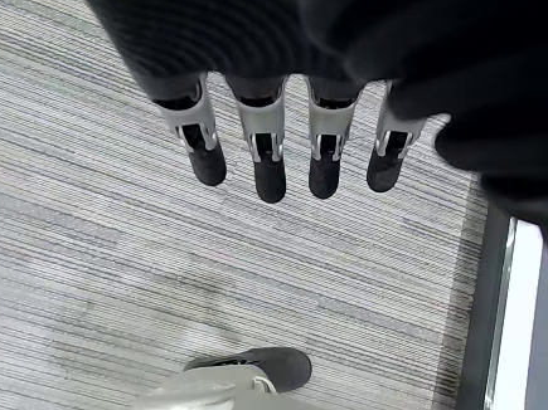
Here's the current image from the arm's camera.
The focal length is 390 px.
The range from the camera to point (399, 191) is 23.5 in.
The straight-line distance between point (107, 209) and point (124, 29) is 19.4 in.
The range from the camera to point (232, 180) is 22.2 in.
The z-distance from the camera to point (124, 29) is 3.0 in.
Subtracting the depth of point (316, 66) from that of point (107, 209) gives 17.7 in.
